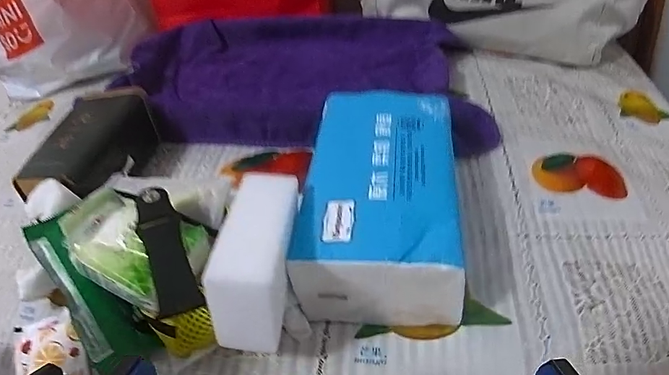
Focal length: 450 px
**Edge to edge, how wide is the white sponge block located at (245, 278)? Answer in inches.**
1.3 inches

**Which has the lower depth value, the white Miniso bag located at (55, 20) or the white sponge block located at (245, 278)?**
the white sponge block

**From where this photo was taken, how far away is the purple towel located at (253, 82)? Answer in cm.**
44.4 centimeters

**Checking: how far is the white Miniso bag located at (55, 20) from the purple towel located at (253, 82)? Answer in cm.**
27.9 centimeters

